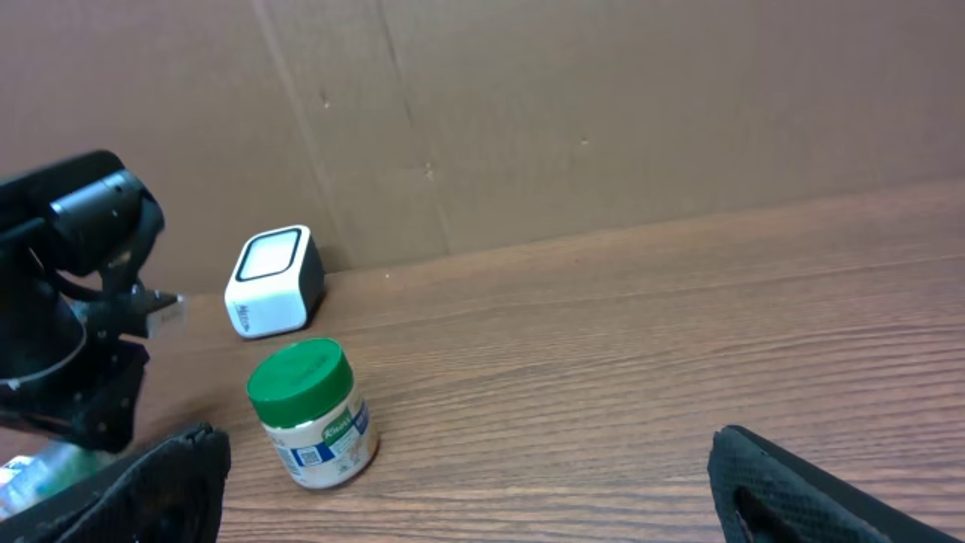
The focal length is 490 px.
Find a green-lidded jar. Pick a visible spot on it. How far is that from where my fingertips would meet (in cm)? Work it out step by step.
Where the fingertips would meet: pixel (477, 449), depth ≈ 9.5 cm
Green-lidded jar: pixel (303, 391), depth ≈ 30.2 cm
Ahead = object depth - fingertip depth = 30.2 - 9.5 = 20.7 cm
Right of the fingertips ≈ -10.8 cm
Down from the fingertips ≈ 4.1 cm
Distance = √(ahead² + right² + down²) = √(20.7² + (-10.8)² + 4.1²) = 23.7 cm
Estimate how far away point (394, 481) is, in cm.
33.1
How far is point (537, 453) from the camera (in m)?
0.324
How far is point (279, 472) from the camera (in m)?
0.364
